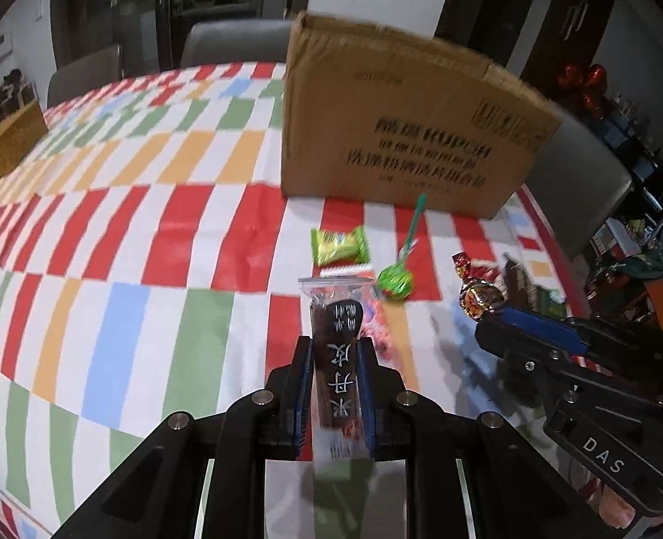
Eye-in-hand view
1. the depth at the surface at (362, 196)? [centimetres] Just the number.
24.9
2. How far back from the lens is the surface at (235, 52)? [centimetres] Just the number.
52.1
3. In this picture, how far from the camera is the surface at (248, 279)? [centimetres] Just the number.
19.7
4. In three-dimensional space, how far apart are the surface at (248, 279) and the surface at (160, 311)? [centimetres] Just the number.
7.0
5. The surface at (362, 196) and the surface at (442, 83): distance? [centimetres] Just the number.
12.6
